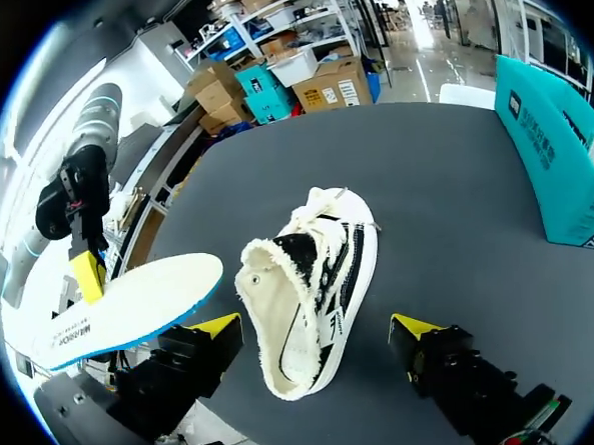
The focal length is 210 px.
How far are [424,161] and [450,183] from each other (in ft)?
0.197

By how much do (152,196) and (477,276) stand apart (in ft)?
6.799

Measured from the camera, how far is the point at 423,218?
0.240 metres

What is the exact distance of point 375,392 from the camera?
16.0 cm

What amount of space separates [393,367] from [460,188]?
9.97 inches

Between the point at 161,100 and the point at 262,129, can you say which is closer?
the point at 262,129

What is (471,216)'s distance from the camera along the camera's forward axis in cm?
20.6

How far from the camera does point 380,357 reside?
0.591 feet

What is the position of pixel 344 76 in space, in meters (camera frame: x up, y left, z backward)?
(1.016, -0.298, -1.171)

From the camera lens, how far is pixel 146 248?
109.2 centimetres

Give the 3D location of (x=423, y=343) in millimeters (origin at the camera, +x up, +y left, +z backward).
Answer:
(-45, -47, -59)

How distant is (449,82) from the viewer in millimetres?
1499

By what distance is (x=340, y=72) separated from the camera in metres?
1.158

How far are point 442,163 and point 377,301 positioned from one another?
236 mm

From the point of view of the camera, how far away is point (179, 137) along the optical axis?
64.94 inches

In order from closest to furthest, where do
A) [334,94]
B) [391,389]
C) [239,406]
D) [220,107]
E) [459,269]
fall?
1. [391,389]
2. [459,269]
3. [239,406]
4. [334,94]
5. [220,107]

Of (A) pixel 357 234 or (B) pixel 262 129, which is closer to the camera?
(A) pixel 357 234
